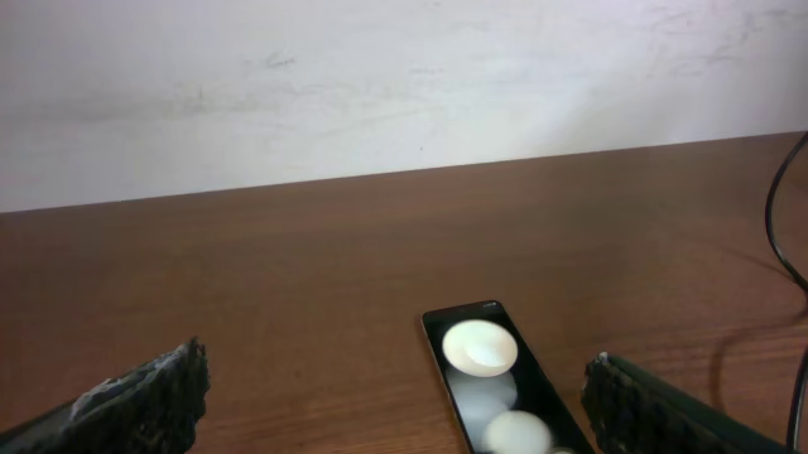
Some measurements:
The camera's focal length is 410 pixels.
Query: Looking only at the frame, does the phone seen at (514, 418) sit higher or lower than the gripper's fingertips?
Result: lower
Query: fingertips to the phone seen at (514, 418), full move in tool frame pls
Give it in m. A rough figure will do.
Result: right: 0.07, then down: 0.15, then forward: 0.11
